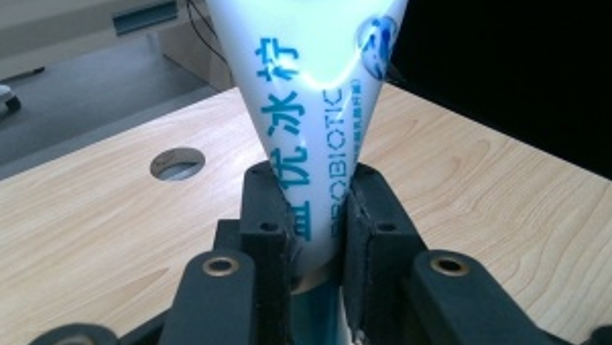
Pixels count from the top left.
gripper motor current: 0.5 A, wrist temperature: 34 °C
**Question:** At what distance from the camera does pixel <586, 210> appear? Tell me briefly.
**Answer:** It's roughly 33.9 centimeters from the lens.

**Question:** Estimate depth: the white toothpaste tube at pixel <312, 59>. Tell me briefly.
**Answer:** Somewhere near 8.2 centimeters.

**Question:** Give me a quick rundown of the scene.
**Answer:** Two black gripper jaws are closed around a glossy white package with blue-green printing. Behind it is a pale wood-look desktop with a round hole in it, with a grey floor at the upper left and a very dark area at the upper right.

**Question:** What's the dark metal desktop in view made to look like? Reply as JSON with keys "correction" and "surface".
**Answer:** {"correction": "the desktop isn't dark metal, it's a light wood-grain surface", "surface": "light wood grain"}

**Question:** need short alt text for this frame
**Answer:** A black robot gripper holds a white package with teal lettering above a wood-grain desk.

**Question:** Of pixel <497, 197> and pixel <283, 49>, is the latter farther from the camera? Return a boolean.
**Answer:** False

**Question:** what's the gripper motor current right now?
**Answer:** The gripper motor current is 0.5 A.

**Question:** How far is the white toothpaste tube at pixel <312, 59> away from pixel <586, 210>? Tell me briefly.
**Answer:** roughly 33.1 centimeters

